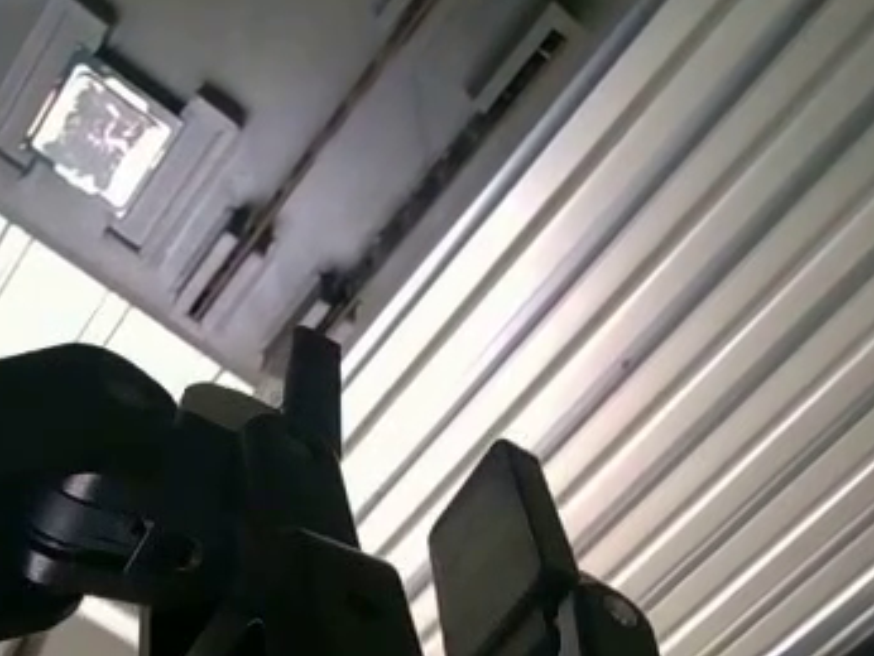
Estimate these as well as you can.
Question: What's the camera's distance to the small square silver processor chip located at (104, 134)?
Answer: 30 cm.

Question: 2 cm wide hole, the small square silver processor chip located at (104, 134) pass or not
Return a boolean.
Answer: False

